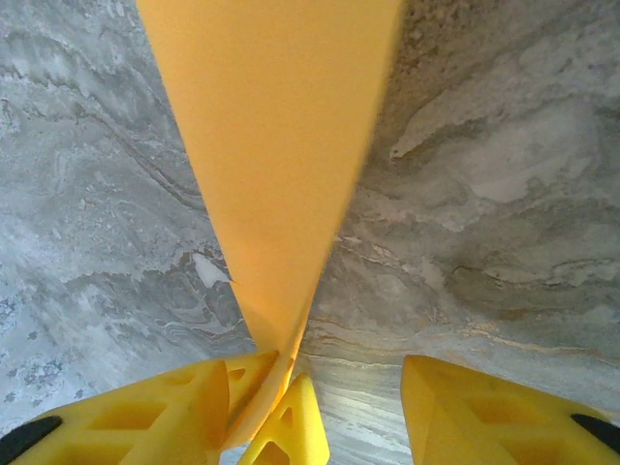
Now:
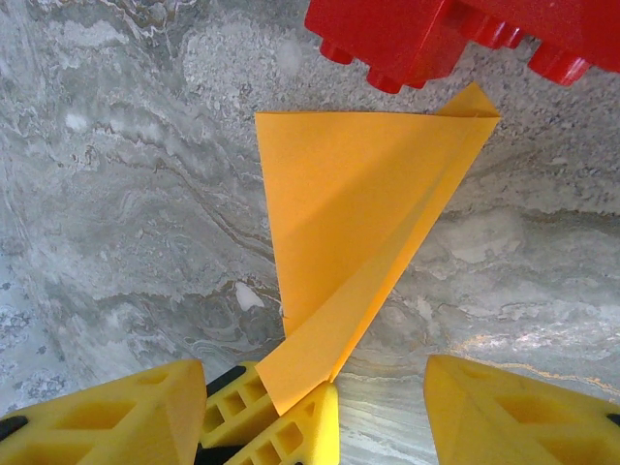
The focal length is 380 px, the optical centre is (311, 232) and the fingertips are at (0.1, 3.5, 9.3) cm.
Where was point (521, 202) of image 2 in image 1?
[598, 86]
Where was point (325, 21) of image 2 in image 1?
out of view
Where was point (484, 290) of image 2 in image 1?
[525, 243]
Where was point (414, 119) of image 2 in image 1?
out of view
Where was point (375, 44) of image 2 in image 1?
out of view
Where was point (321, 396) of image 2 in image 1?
[297, 397]
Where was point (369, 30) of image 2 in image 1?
out of view
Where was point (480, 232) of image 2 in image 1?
[520, 151]
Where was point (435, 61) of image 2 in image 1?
out of view
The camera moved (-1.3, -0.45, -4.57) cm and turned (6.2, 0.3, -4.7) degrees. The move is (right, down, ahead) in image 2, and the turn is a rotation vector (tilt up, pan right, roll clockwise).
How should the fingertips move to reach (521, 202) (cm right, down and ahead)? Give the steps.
In image 1: (598, 86)
Lens distortion: small
With the camera's turn undone = (598, 86) rotated by (-6.2, -0.3, 4.7) degrees = (595, 155)
Parallax in x = 595 - 521 = 74 px
Pixels from centre = 595 - 311 = 284 px
Depth = (focal length * move right - pixels from centre * move ahead) / parallax = (380 * (-1.3) - 284 * (-4.57)) / 74 = (-494 - (-1297.88)) / 74 = 803.88 / 74 = 10.9 cm
Right of the camera = (x - centre x) * depth / focal length = (521 - 311) * 10.9 / 380 = 6.0 cm
Down from the camera = (y - centre y) * depth / focal length = (202 - 232) * 10.9 / 380 = -0.9 cm
Offset = (right, down, depth) - fingertips = (6.0, -0.9, 10.9) - (0.1, 3.5, 9.3) = (5.9, -4.4, 1.6) cm
Between the fingers? no
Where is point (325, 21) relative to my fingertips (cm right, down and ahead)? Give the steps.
In image 1: out of view, so can't triangulate
Estimated depth ~ 9.2 cm
Right of the camera = (x - centre x) * depth / focal length = (325 - 311) * 9.2 / 380 = 0.3 cm
Down from the camera = (y - centre y) * depth / focal length = (21 - 232) * 9.2 / 380 = -5.1 cm
Offset = (right, down, depth) - fingertips = (0.3, -5.1, 9.2) - (0.1, 3.5, 9.3) = (0.2, -8.6, -0.1) cm
Between the fingers? no
